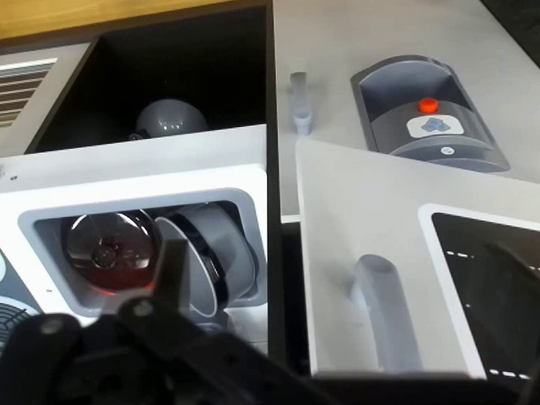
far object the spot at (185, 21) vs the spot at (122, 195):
spot at (185, 21)
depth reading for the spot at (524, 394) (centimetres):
8
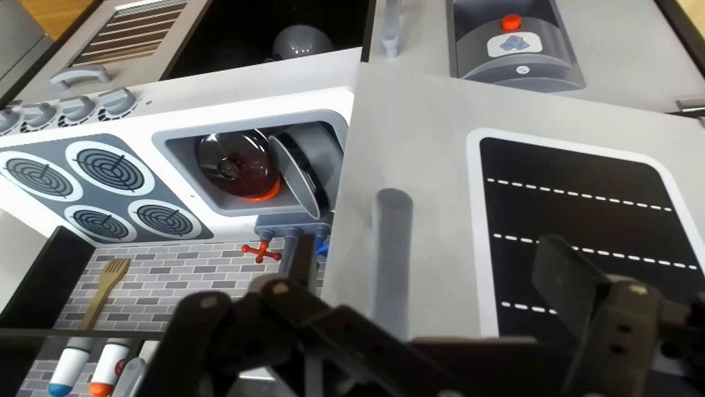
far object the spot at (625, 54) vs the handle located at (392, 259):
spot at (625, 54)
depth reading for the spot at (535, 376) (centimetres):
9
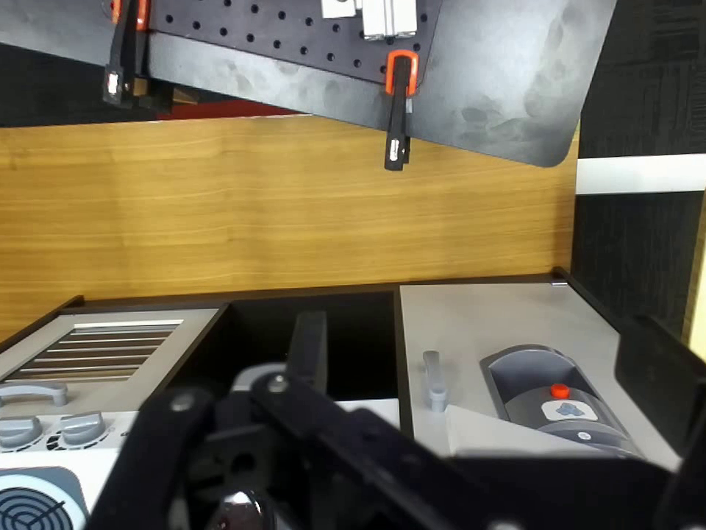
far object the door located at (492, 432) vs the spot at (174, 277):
spot at (174, 277)
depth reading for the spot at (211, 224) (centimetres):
99
